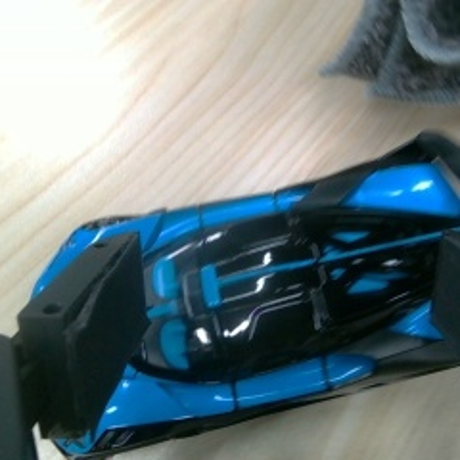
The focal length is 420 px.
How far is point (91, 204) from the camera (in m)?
0.162
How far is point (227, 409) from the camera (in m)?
0.107
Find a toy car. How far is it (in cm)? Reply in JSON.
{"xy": [288, 273], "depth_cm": 11.1}
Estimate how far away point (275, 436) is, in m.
0.125
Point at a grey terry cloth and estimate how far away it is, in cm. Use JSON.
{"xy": [443, 52], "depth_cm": 14.0}
